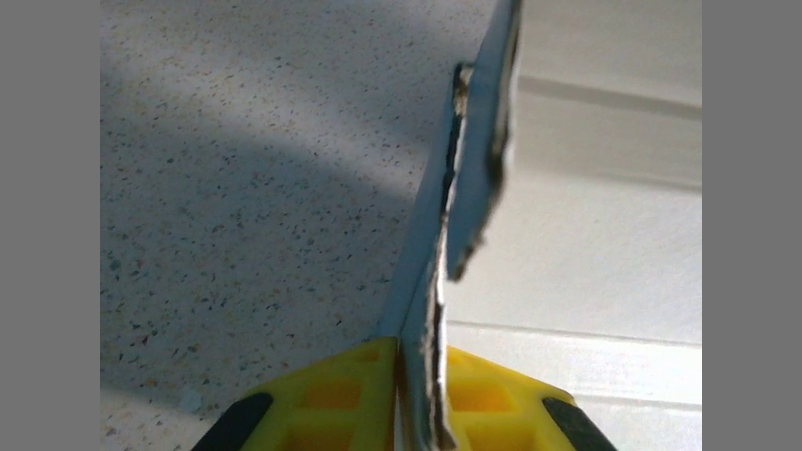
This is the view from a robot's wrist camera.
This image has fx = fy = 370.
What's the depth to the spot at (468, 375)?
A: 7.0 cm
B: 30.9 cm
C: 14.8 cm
A
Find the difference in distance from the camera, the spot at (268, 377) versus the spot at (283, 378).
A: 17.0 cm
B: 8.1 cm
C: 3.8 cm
B
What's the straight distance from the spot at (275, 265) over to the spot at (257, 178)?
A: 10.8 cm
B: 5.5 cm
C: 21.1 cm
B
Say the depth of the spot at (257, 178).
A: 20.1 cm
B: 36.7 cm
A
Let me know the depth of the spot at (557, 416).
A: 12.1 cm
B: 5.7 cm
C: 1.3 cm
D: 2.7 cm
B
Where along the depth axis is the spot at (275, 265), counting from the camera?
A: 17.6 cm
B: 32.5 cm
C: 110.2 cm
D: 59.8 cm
A
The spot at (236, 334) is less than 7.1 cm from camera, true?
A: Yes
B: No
B
